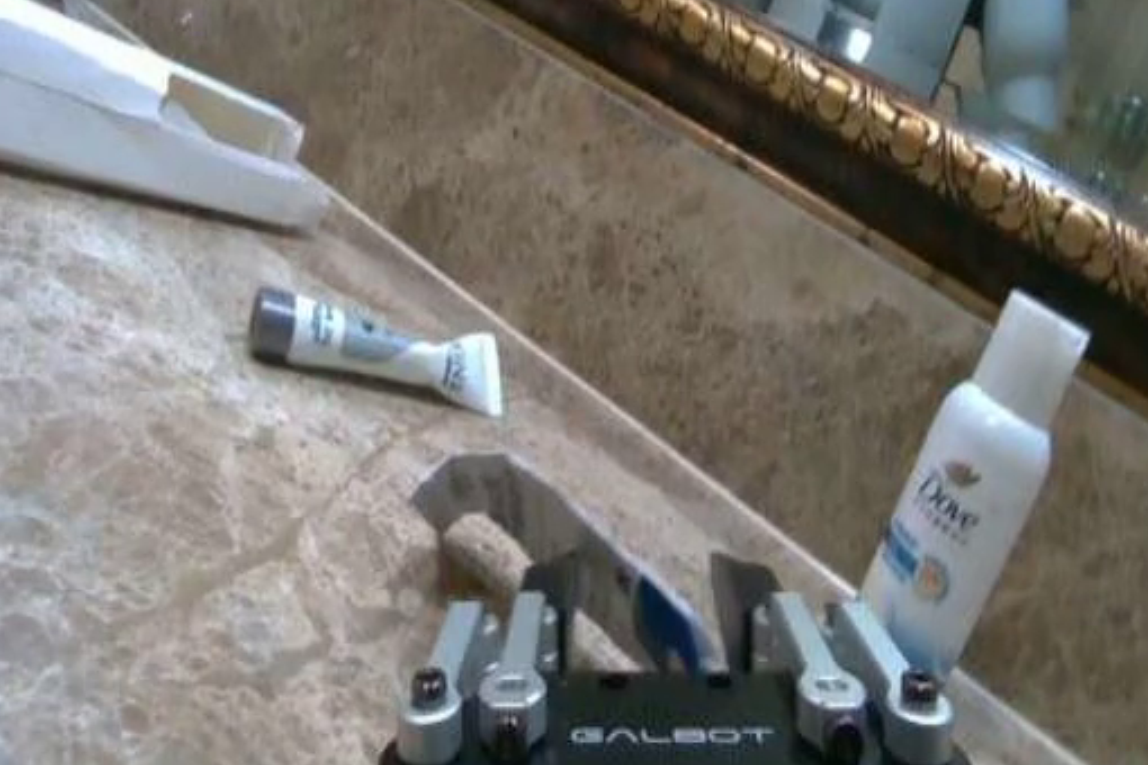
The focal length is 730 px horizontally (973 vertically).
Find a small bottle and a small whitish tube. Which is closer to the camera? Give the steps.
Small bottle: pixel (966, 487), depth ≈ 25.2 cm
Small whitish tube: pixel (374, 347), depth ≈ 31.8 cm
Compare the depths: 25.2 < 31.8
Closer: small bottle
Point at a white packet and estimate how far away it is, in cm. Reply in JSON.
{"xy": [120, 127], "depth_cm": 34.7}
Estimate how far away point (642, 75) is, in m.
0.403
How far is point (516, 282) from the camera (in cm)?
43.5
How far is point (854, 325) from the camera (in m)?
0.361
